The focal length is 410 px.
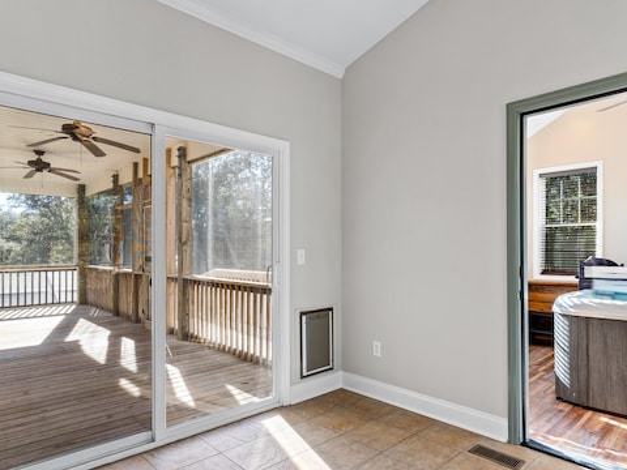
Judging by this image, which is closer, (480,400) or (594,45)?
(594,45)

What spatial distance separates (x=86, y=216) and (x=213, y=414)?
5.34 feet

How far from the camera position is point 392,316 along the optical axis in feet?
11.3

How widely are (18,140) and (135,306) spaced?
115 cm

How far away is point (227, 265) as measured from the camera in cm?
323

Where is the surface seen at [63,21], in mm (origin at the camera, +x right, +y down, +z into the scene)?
(-1398, -1198, 2484)

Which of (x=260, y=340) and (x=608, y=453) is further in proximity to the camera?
(x=260, y=340)

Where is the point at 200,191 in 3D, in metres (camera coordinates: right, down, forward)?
(-0.81, -0.31, 3.09)

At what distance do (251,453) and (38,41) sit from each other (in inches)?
106

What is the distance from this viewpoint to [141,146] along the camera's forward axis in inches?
112

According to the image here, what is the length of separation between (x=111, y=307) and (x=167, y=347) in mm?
450

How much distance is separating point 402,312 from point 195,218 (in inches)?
70.4

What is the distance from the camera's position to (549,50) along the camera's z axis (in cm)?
255

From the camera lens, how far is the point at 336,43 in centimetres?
357

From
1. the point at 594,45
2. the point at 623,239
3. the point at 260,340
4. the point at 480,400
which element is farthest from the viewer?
the point at 623,239

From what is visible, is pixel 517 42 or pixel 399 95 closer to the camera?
pixel 517 42

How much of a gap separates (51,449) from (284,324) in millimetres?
1684

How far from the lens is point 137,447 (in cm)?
270

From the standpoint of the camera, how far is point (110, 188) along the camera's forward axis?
2.76 m

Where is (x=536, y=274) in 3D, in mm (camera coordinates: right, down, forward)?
(3180, 570, 5657)

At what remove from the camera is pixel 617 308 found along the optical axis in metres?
3.00

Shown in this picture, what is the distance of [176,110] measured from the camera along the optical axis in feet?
9.58

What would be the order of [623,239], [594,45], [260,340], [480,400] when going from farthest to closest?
[623,239], [260,340], [480,400], [594,45]
